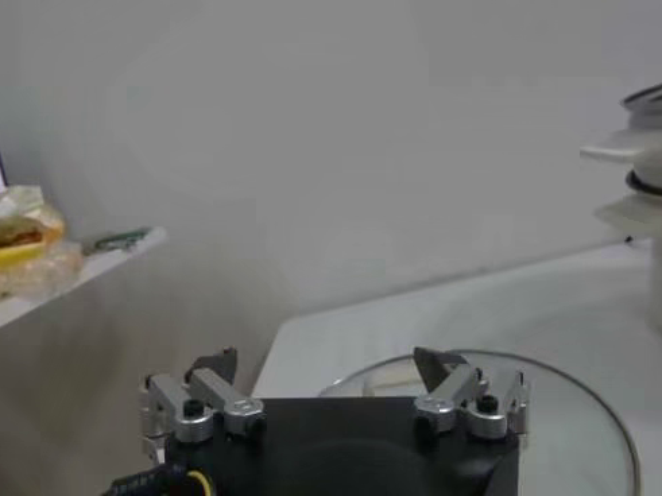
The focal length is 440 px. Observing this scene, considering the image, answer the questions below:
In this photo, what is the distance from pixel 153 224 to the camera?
2.417ft

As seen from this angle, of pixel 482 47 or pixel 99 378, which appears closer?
pixel 482 47

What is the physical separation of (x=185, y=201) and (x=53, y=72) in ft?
0.972

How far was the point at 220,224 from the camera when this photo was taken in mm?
725

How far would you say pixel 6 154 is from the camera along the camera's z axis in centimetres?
72.9

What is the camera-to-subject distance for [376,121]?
664 mm

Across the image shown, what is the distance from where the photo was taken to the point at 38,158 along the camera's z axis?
72.5 centimetres

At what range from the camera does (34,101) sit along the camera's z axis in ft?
2.301

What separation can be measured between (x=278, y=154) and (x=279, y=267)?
0.184m

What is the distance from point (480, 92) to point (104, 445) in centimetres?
93.6

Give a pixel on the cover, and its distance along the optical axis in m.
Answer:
[541,403], 0.384 m

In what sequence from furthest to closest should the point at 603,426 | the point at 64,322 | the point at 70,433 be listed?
the point at 70,433 → the point at 64,322 → the point at 603,426

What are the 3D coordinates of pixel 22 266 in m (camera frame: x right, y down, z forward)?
(-0.265, 0.016, 0.360)

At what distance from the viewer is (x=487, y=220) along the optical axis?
2.253ft

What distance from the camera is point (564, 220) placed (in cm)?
67.8

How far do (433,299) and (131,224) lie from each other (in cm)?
51.1

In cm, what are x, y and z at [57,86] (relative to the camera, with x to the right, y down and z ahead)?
(-44.7, -26.2, 69.2)

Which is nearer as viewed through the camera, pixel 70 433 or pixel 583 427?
pixel 583 427
